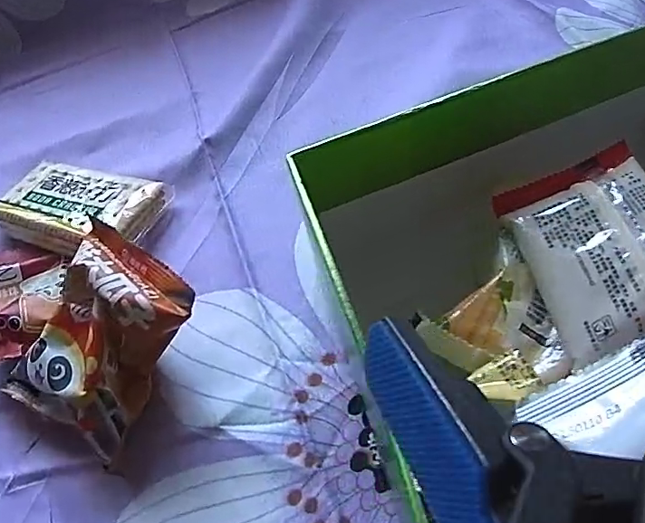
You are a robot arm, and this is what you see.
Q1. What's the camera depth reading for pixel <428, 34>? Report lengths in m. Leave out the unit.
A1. 0.351

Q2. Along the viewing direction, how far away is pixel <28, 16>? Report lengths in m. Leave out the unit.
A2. 0.468

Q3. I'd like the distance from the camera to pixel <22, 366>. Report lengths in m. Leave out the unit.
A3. 0.218

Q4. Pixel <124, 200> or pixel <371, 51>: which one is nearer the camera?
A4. pixel <124, 200>

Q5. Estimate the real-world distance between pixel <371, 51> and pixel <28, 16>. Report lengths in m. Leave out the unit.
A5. 0.366

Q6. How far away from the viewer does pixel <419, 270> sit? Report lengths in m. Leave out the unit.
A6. 0.237

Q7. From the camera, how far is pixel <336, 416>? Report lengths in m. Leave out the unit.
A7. 0.213

